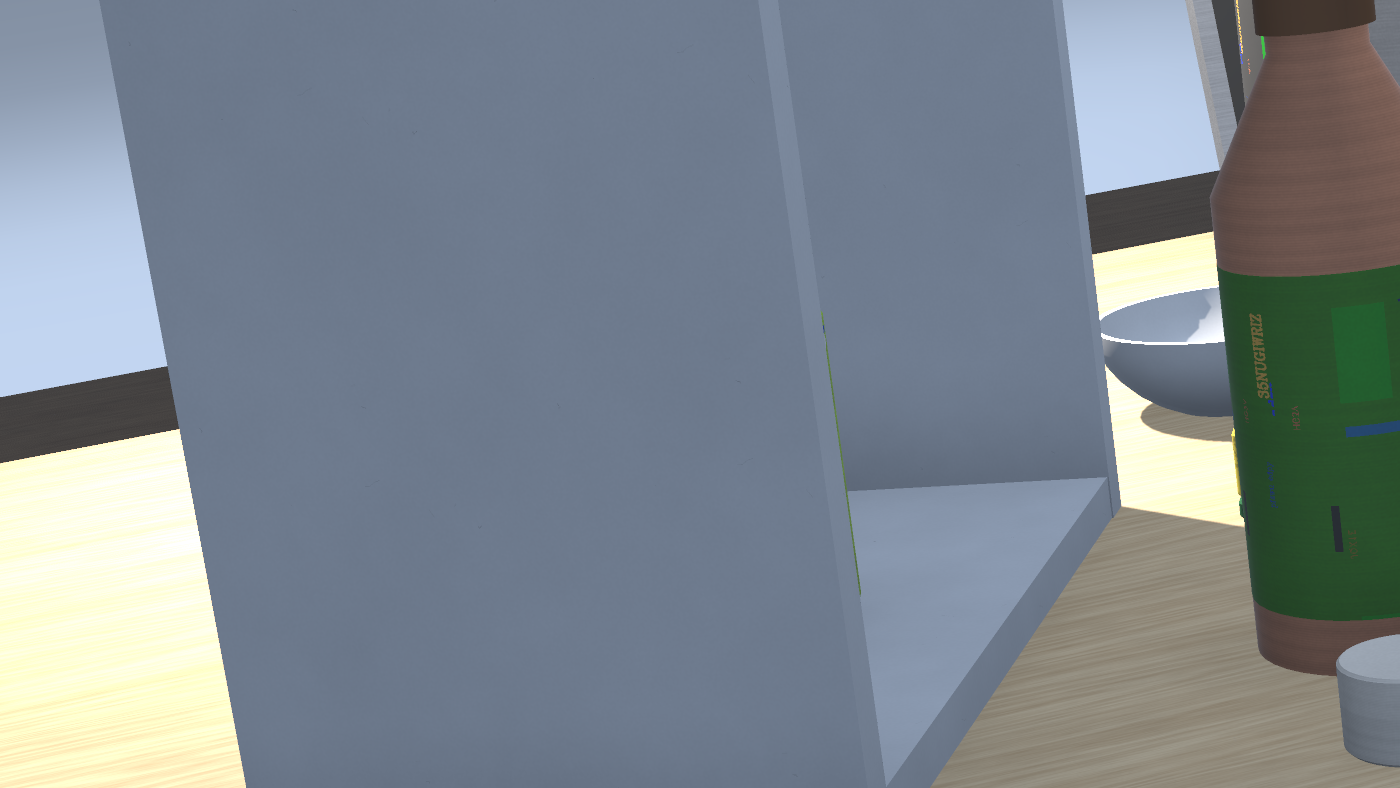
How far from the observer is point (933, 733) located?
2.310ft

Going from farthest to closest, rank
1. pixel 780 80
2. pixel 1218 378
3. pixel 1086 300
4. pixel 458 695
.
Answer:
pixel 1218 378, pixel 1086 300, pixel 458 695, pixel 780 80

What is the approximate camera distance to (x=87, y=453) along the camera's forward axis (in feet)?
4.085

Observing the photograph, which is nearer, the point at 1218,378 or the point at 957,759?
the point at 957,759

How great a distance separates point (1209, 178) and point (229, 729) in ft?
16.030

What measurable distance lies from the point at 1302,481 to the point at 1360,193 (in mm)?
75

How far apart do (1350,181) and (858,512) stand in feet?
0.814

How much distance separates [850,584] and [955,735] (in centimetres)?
9.2

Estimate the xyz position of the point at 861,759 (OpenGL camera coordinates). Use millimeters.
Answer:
(36, -83, -648)

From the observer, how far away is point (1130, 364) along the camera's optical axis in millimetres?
1004

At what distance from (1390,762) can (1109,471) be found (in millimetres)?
251

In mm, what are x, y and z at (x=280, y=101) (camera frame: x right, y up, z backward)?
(-96, 67, -655)

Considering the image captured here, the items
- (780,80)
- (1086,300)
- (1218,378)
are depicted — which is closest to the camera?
(780,80)

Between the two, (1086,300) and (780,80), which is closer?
(780,80)

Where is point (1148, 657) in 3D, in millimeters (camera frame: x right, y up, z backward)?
(120, -71, -771)

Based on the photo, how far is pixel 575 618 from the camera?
2.175ft

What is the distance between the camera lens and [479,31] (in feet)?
2.083

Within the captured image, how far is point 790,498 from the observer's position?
638mm

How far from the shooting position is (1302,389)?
719 millimetres

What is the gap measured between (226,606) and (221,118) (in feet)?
0.391

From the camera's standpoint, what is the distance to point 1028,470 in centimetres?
91.5

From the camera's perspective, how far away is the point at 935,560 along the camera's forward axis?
0.843 meters

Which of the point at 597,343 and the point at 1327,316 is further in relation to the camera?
the point at 1327,316
